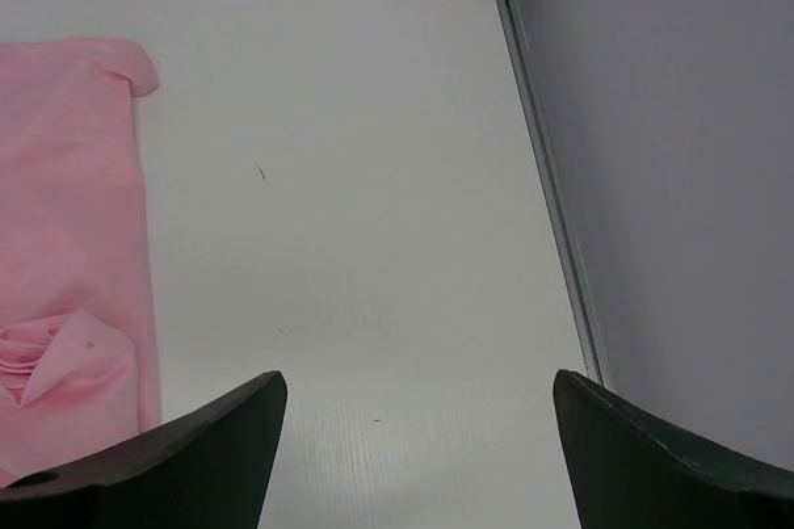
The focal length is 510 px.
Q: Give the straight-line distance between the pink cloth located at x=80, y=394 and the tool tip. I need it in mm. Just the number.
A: 299
